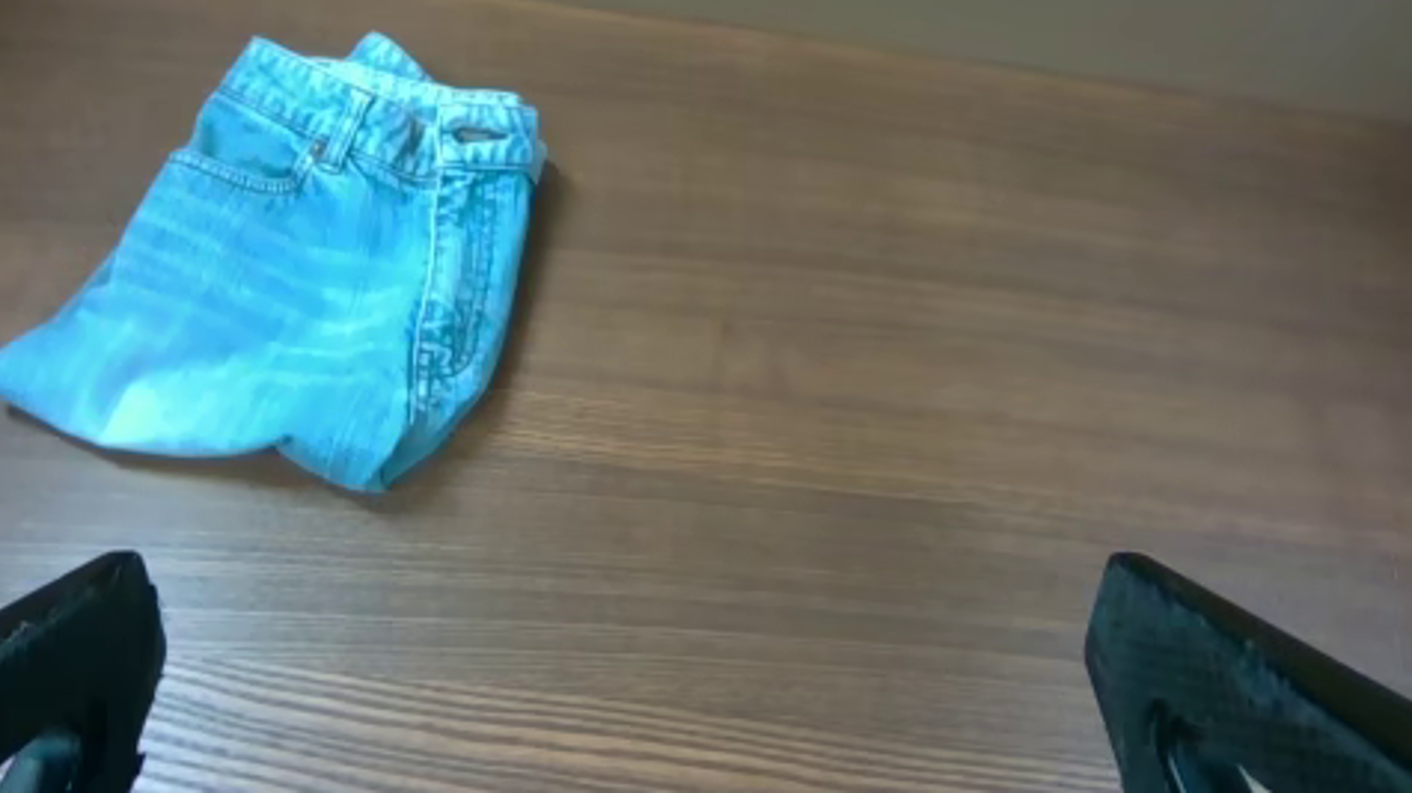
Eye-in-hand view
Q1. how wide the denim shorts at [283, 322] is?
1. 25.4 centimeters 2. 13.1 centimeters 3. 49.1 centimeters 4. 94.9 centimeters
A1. 1

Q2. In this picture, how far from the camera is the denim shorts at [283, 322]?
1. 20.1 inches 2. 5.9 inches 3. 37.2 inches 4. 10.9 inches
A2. 1

